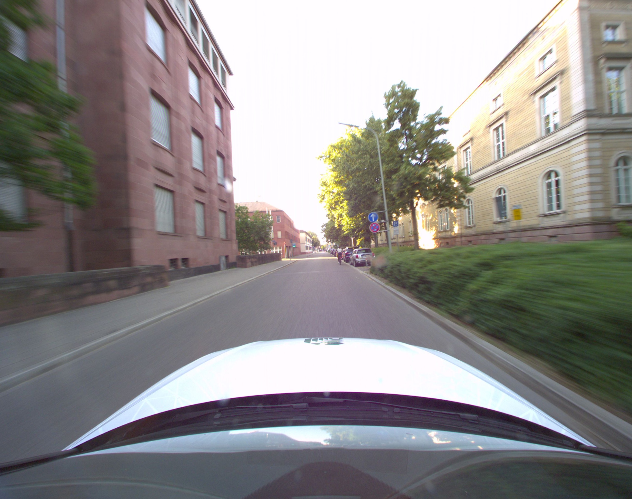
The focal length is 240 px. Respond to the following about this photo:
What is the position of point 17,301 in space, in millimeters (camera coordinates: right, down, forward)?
(-6714, 1169, 5243)

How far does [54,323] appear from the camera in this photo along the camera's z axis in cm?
532

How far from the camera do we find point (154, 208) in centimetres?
1133

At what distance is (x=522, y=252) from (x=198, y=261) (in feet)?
50.0

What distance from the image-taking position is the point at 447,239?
35.2 meters

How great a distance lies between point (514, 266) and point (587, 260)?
35.3 inches

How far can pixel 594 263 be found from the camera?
3445 mm

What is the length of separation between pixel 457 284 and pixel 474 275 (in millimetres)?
409

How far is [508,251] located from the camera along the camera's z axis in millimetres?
5157

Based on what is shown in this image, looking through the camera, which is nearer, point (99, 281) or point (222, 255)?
point (99, 281)

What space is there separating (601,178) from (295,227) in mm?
59177

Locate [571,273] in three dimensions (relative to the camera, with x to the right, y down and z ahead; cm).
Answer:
(350, 35, 329)

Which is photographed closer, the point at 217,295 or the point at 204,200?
the point at 217,295

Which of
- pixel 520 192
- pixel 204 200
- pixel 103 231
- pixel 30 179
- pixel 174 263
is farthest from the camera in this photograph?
pixel 520 192

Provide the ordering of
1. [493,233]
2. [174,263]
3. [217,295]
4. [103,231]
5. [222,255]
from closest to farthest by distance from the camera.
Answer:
[217,295] < [103,231] < [174,263] < [222,255] < [493,233]

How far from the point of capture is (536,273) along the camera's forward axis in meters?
3.61

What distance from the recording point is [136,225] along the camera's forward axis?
393 inches

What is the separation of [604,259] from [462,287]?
82.3 inches

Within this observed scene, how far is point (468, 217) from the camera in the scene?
2972 cm

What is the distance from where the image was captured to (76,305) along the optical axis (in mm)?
6461

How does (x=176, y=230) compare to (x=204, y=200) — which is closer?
(x=176, y=230)

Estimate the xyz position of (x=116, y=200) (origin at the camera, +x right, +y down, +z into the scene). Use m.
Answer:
(-8.34, -1.94, 9.66)

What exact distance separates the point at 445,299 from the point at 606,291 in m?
2.73
